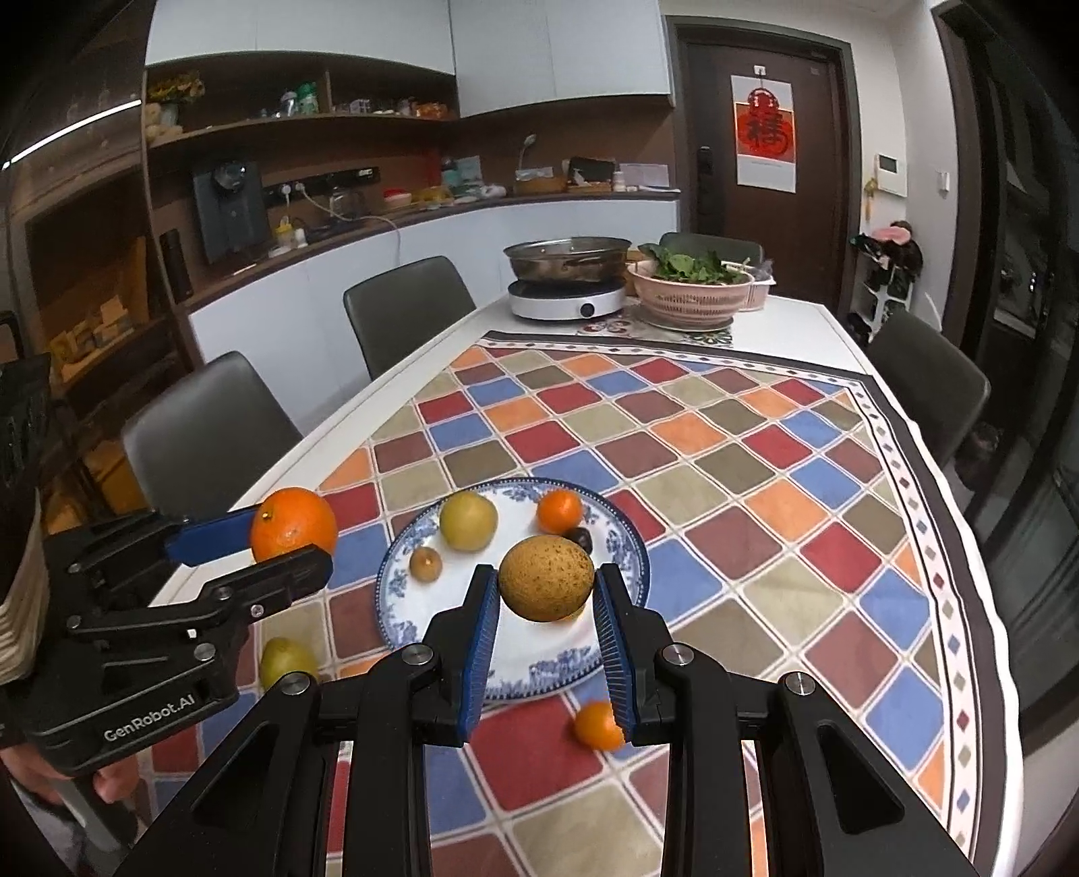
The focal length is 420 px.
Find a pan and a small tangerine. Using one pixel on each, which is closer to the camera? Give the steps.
Pan: pixel (566, 263), depth ~ 67.6 cm
Small tangerine: pixel (560, 510), depth ~ 33.3 cm
Depths: 33.3 < 67.6
Closer to the camera: small tangerine
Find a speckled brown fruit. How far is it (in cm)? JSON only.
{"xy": [547, 579], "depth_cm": 10.7}
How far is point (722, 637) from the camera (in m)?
0.258
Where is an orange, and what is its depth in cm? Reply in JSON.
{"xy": [294, 525], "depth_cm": 13.4}
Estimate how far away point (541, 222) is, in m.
1.726
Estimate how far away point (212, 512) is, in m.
0.639
